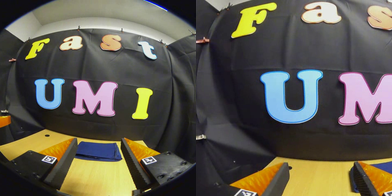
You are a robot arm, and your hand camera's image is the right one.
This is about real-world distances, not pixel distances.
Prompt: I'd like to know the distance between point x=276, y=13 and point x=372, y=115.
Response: 970 millimetres

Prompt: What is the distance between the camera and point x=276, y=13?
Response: 730 millimetres

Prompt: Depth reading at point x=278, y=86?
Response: 757 millimetres

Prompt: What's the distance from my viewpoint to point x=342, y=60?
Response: 666 millimetres

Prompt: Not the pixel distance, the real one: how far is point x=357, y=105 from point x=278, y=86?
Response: 462 millimetres

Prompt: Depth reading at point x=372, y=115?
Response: 639 millimetres

